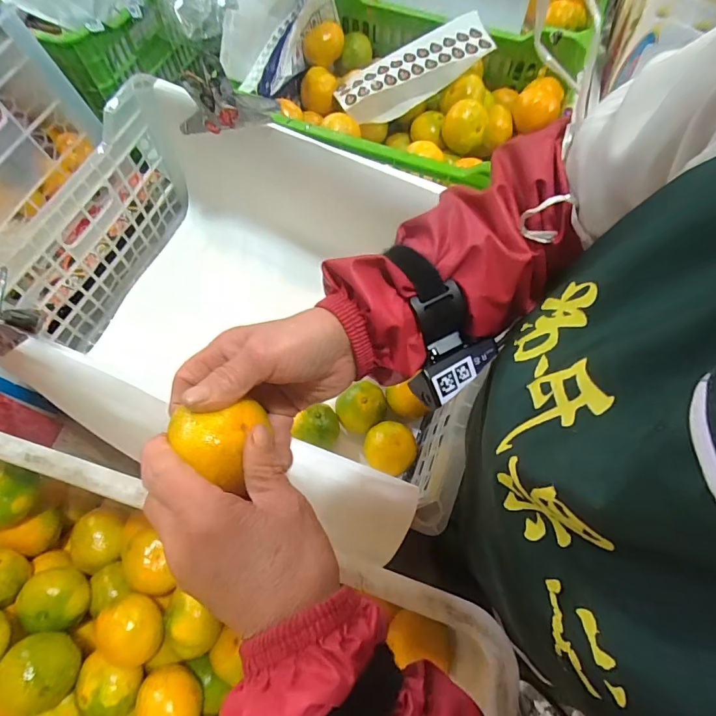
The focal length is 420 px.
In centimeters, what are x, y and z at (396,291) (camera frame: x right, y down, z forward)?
(2.6, -4.5, 28.7)

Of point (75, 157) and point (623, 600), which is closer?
point (623, 600)

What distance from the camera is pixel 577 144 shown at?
0.286 meters

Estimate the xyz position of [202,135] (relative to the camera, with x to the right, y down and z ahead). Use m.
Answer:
(-0.204, -0.292, 0.558)

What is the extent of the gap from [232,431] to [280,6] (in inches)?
30.84

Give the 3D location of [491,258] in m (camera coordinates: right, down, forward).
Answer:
(0.090, -0.067, 0.286)

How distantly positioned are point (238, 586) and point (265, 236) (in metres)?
0.558

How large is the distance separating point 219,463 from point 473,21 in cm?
71.5

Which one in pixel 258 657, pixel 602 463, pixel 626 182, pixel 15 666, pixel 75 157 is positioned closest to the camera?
pixel 602 463

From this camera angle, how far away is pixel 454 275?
295 millimetres

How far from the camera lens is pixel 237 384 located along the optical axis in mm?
257

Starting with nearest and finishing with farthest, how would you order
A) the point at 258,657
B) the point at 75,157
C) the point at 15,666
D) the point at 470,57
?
1. the point at 258,657
2. the point at 15,666
3. the point at 470,57
4. the point at 75,157

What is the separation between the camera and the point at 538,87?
0.616 m

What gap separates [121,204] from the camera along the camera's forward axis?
1.851 ft

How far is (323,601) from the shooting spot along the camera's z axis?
0.657 ft

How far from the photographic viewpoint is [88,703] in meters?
0.388

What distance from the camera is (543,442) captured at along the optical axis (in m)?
0.201

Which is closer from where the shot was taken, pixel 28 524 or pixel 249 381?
pixel 249 381

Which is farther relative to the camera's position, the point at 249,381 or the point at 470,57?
the point at 470,57

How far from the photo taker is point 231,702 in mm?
190

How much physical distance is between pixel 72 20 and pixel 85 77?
0.076 meters

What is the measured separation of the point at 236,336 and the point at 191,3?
71.2cm

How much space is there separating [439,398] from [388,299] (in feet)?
0.269
